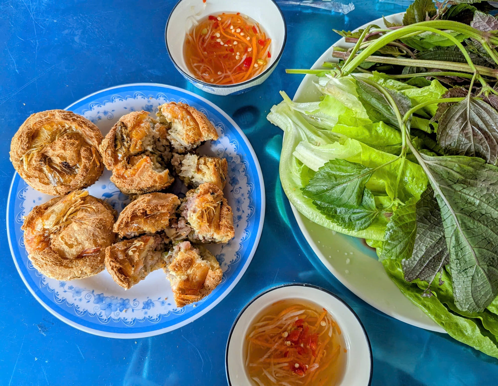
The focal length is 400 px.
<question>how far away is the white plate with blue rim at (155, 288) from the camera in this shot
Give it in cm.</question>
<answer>34.6 centimetres</answer>
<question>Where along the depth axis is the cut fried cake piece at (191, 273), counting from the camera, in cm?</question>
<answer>32.0 centimetres</answer>
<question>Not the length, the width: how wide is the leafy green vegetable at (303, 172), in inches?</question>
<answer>4.7 inches</answer>
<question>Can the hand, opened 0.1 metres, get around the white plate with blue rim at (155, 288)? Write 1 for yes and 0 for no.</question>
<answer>0</answer>
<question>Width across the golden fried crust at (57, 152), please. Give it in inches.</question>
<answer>3.1 inches</answer>
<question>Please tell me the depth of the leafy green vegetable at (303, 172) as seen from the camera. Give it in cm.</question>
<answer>33.2 centimetres</answer>
